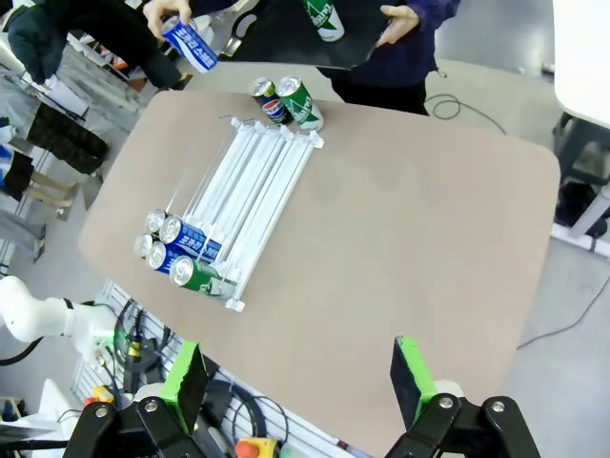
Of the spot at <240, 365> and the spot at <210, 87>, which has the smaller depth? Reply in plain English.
Between the spot at <240, 365> and the spot at <210, 87>, the one that comes first in depth is the spot at <240, 365>.
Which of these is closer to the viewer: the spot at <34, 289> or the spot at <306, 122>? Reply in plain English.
Of the two, the spot at <34, 289> and the spot at <306, 122>, the one nearest the camera is the spot at <306, 122>.
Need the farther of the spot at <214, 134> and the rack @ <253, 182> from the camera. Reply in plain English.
For the spot at <214, 134> versus the rack @ <253, 182>, the deeper object is the spot at <214, 134>.
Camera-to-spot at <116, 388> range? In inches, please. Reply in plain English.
In camera coordinates, the spot at <116, 388> has a depth of 33.7 in.
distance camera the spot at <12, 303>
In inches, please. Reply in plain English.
Looking through the camera, the spot at <12, 303> is about 25.7 in away.
